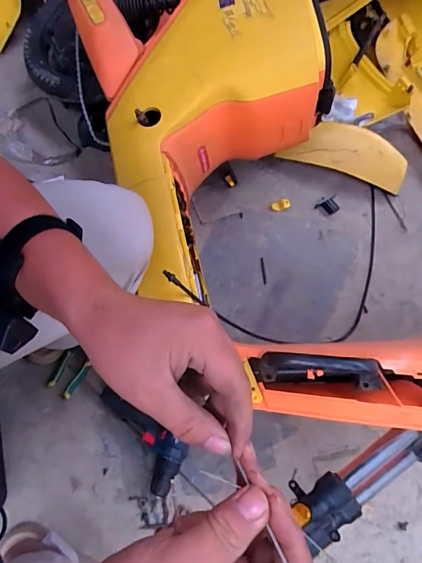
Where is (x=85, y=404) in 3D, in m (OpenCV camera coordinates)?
(-0.268, 0.260, 0.815)

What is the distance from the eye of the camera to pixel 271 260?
983mm

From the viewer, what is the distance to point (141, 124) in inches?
28.53

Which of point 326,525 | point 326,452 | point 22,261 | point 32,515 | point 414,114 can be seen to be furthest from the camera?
point 414,114

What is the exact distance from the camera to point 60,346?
2.404 feet

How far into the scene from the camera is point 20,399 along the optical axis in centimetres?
79.7

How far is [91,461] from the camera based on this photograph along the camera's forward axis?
78.0 centimetres

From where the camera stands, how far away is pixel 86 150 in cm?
100.2

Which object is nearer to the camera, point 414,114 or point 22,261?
point 22,261

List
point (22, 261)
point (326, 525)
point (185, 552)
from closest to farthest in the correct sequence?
1. point (185, 552)
2. point (22, 261)
3. point (326, 525)

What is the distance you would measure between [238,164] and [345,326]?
47.8 cm

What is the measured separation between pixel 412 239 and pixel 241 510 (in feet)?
3.224

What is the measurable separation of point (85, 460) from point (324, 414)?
1.631 ft

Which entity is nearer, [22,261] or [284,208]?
[22,261]

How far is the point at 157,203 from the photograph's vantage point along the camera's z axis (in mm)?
659

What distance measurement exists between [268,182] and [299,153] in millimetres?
100

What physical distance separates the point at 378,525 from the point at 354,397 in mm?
423

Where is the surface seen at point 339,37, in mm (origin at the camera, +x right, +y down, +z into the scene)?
(352, -682, 1154)

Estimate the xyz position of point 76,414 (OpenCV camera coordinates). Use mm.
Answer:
(-284, 277, 803)

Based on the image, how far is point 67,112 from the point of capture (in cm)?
101.2

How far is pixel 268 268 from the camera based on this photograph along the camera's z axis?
976 mm

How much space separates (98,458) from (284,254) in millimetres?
620
